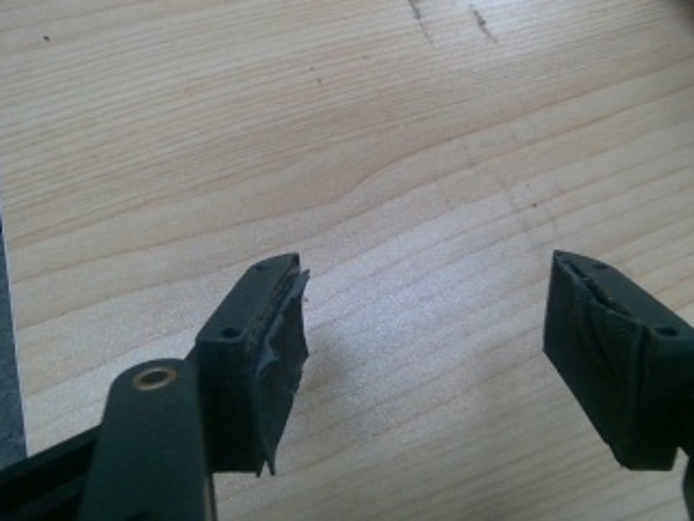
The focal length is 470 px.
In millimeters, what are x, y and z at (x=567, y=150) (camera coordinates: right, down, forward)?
(71, -35, 147)

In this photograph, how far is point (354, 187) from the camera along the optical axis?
0.15 m

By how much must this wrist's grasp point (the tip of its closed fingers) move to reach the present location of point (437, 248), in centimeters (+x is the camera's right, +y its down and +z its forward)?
(0.9, -1.0, 2.6)

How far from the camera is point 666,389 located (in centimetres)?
6.5

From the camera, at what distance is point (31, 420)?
12.7 cm

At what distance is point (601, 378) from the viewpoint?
0.08 metres

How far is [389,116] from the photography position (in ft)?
0.51

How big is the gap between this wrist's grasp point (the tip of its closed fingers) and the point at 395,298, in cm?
2.2

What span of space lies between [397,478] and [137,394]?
0.08 meters

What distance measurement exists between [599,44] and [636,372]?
0.14 meters

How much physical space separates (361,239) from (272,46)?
80mm

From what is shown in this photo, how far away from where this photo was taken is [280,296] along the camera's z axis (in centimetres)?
8.4

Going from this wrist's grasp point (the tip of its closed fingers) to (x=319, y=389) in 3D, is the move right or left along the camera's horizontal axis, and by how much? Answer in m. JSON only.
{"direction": "left", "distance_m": 0.025}

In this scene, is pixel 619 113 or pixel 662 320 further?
pixel 619 113

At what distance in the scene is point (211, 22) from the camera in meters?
0.17

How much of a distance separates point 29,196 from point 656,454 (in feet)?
0.57

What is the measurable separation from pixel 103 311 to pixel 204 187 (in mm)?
46

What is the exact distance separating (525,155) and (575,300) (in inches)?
3.03

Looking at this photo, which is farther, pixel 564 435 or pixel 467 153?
pixel 467 153

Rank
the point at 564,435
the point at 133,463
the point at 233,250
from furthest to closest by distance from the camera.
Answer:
the point at 233,250, the point at 564,435, the point at 133,463

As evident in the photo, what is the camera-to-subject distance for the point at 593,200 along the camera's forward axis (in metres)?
0.14

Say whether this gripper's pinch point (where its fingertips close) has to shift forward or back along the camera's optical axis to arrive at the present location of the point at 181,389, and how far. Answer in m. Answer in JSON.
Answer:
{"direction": "back", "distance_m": 0.048}

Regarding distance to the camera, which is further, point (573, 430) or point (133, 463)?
point (573, 430)

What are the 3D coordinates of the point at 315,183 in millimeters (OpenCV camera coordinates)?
(-9, -24, 146)

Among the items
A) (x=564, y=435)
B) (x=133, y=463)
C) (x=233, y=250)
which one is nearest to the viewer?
(x=133, y=463)

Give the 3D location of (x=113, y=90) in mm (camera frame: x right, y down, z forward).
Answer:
(-78, -57, 162)

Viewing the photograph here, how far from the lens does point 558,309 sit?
90 mm
